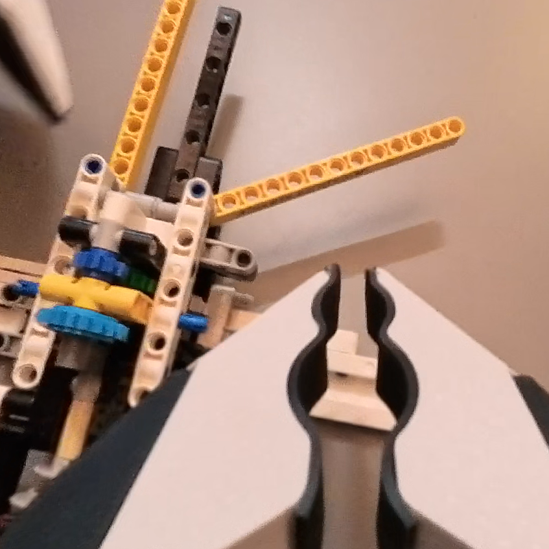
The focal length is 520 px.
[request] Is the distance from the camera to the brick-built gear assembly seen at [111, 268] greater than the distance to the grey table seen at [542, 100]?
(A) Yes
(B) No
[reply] B
